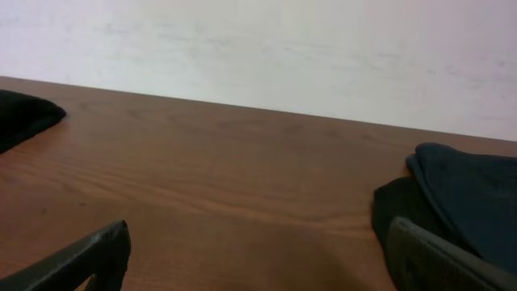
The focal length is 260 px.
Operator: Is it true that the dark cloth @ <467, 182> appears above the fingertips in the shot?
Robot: yes
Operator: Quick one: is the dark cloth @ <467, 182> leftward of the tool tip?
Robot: no
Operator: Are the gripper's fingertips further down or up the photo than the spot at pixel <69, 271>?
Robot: up
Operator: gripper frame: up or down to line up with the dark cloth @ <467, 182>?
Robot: down
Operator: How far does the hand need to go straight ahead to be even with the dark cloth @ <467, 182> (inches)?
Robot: 8.9 inches
